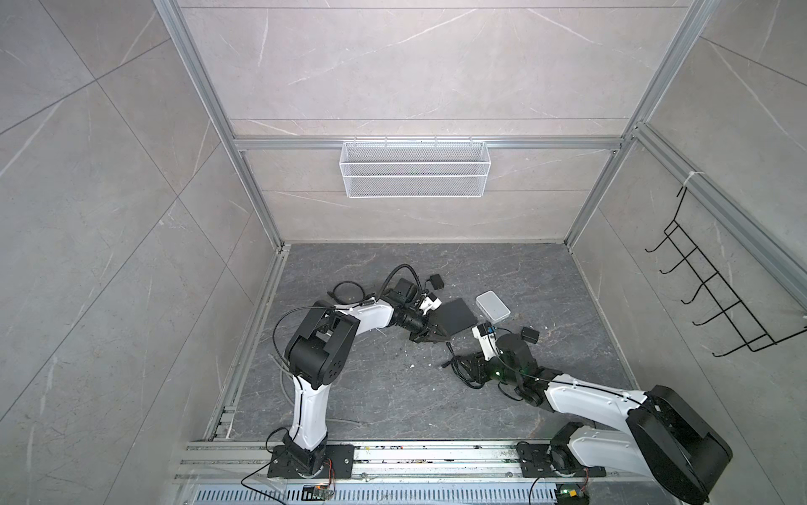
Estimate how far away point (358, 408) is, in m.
0.83
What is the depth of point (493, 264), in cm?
116.6
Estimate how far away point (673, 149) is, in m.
0.79
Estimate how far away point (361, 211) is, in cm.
115.1
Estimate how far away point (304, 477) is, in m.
0.72
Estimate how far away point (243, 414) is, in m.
0.83
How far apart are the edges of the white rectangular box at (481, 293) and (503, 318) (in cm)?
11.0
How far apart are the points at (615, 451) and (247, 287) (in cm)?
108.0
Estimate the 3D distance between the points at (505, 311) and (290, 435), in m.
0.70
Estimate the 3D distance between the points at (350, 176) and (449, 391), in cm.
67.9
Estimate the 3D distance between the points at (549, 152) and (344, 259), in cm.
80.5
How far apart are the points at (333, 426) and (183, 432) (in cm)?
36.3
